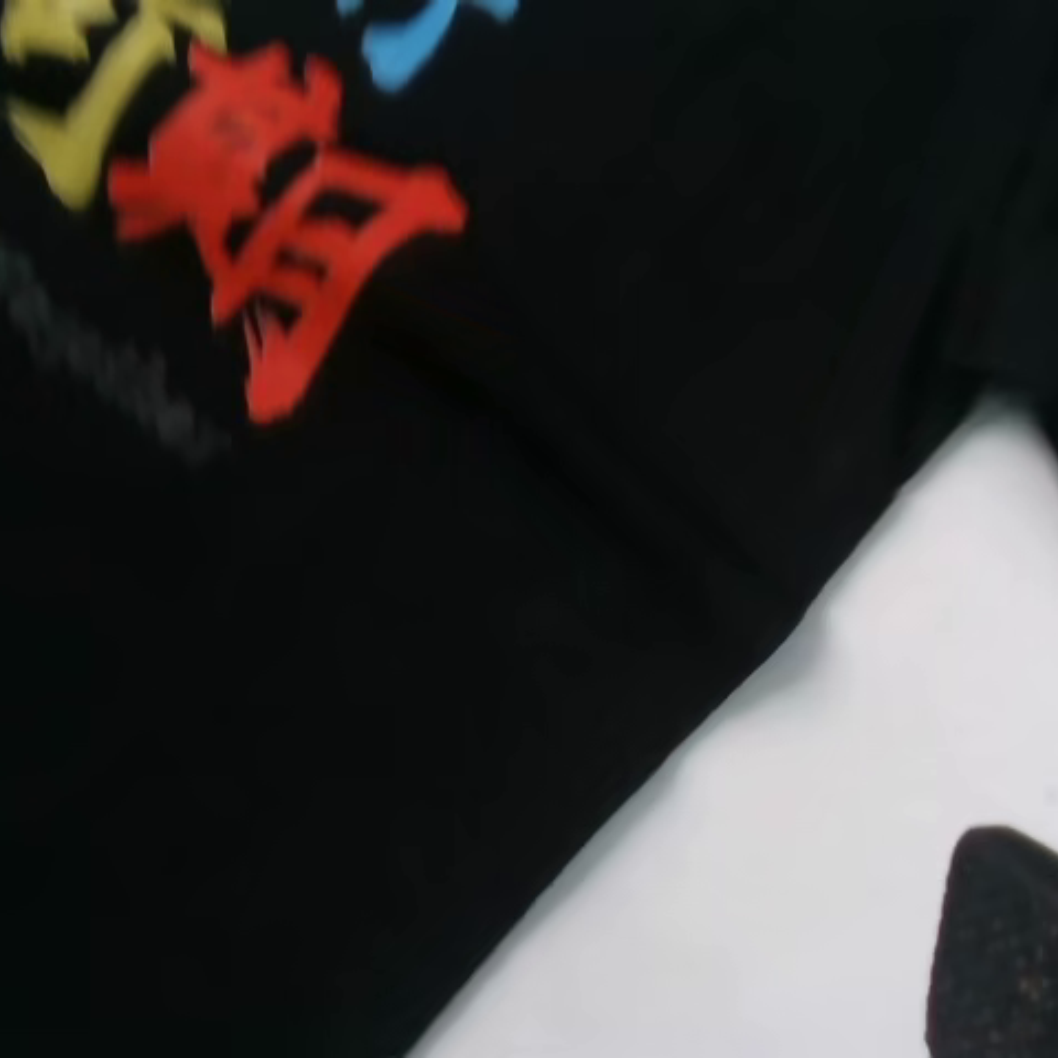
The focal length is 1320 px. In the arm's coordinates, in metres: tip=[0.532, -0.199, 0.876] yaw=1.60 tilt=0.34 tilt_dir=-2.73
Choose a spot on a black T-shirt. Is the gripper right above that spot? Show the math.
Black T-shirt: pixel (263, 441)
Where the gripper would land: (488, 623)
Gap right in the picture ≈ -0.049 m
Gap up in the picture ≈ 0.039 m
Picture right, in the arm's axes = (cos(yaw), sin(yaw)) = (cos(1.60), sin(1.60)) = (-0.029, 1.000)
Picture up, in the arm's axes = (-sin(yaw), cos(yaw)) = (-1.000, -0.029)
Move = gap right · picture right + gap up · picture up = -0.049 · (-0.029, 1.000) + 0.039 · (-1.000, -0.029) = (-0.038, -0.050) m
Goal = tip + move = (0.532, -0.199) + (-0.038, -0.050) = (0.494, -0.249) m
Length of the move = √((-0.038)² + (-0.050)²) = 0.063 m
Lined up (within 0.02 m)? 0.063 ≥ 0.02, so no
